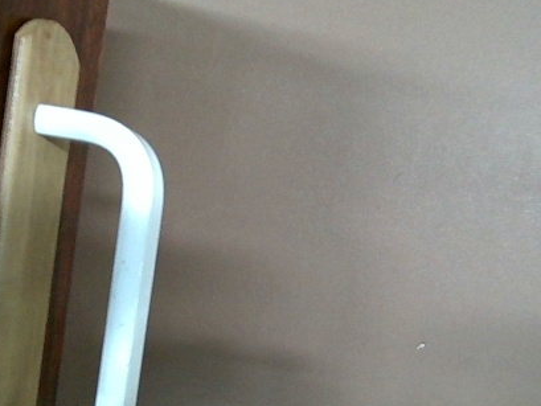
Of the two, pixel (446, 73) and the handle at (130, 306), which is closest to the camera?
handle at (130, 306)
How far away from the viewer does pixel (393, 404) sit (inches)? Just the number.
10.3
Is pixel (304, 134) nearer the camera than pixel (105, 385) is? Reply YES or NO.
NO
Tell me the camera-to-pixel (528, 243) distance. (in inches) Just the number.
10.1
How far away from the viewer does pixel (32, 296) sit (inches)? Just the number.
5.6
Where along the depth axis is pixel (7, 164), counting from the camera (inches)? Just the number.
5.2
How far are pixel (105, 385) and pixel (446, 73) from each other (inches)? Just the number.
8.7
